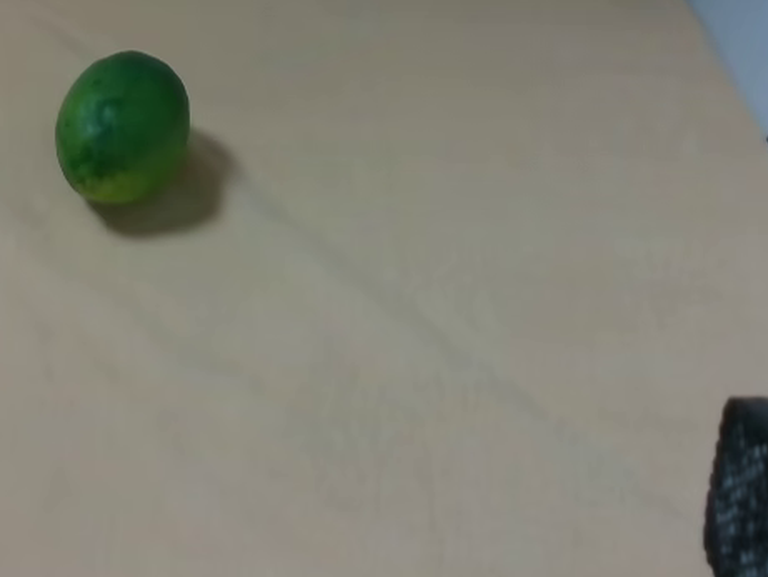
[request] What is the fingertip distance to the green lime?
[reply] 0.350 m.
